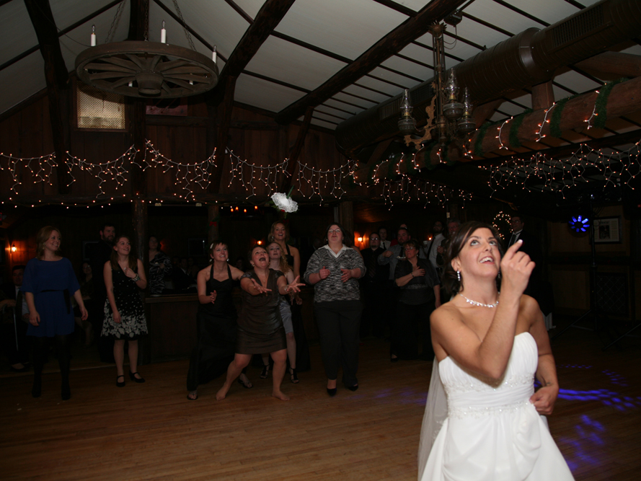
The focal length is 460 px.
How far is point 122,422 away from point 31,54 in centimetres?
446

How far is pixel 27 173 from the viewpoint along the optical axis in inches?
254

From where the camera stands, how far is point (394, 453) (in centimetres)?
299

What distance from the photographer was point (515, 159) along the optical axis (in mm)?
6991

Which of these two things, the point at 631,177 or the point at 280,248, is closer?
the point at 280,248

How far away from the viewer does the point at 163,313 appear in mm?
5956

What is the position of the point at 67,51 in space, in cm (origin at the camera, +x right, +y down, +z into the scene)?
(-321, -240, 592)

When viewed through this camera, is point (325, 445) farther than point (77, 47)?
No

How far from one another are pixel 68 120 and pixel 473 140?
555 cm

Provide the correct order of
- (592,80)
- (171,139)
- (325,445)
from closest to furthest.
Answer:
(325,445)
(592,80)
(171,139)

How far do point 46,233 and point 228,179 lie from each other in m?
3.36

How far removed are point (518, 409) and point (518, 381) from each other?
10 cm

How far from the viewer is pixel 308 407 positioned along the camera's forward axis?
3923 millimetres

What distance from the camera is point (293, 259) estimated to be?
197 inches

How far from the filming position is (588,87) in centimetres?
486

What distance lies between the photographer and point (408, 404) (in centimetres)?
391

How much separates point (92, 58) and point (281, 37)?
231 centimetres

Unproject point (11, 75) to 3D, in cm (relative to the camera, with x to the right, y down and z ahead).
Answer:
(-371, -198, 560)

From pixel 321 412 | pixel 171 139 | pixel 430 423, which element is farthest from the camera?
pixel 171 139

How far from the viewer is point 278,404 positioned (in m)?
4.04

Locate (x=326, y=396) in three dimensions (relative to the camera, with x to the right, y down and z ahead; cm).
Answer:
(6, 141, 419)

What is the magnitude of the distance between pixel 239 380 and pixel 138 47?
10.5 ft
